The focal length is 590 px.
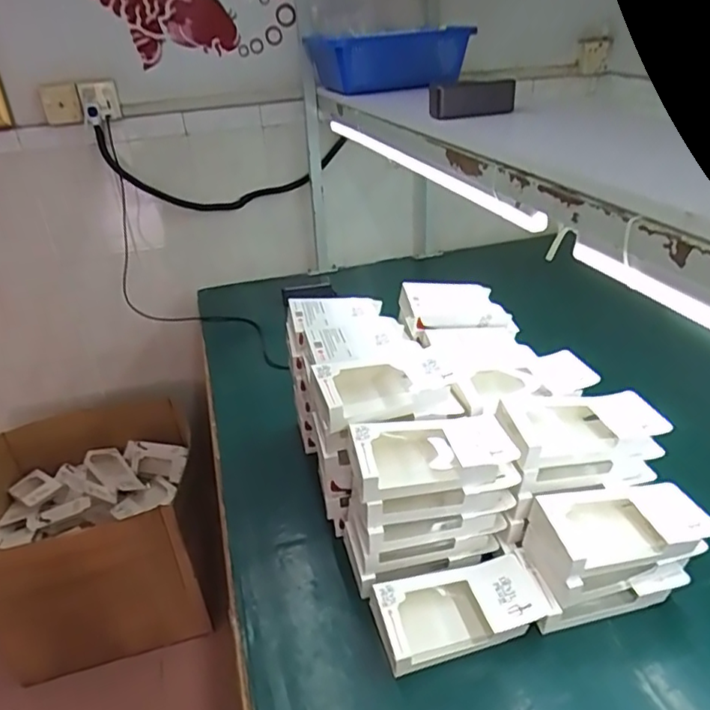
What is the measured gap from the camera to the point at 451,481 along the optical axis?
69.4cm

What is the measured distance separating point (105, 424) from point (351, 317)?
3.436ft

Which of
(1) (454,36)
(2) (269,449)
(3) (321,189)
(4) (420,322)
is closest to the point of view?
(4) (420,322)

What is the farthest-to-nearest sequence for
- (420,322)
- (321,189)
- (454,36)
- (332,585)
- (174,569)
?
1. (321,189)
2. (174,569)
3. (454,36)
4. (420,322)
5. (332,585)

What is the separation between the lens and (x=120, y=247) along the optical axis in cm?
153.4

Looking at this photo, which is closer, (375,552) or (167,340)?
(375,552)

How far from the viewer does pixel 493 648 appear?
0.698m

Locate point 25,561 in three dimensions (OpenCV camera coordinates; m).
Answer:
(-0.732, 0.459, 1.309)

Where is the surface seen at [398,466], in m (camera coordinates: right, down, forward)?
(0.053, 0.137, 0.725)

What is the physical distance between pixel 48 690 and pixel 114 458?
23.66 inches

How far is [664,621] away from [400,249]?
151.5 centimetres

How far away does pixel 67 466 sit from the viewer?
1.704m

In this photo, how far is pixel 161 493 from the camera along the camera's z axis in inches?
67.99

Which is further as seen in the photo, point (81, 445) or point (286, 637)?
point (81, 445)

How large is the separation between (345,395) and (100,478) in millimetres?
1148

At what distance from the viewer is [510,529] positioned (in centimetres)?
76.6

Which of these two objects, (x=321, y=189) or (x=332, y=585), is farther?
(x=321, y=189)

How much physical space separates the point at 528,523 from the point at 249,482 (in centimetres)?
52.1

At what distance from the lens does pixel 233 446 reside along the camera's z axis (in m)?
1.181

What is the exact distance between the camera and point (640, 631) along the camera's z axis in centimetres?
70.1

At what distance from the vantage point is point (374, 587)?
2.396 ft

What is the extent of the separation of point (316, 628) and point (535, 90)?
1629 millimetres

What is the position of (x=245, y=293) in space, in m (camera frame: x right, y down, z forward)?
(-0.316, -0.178, 1.694)
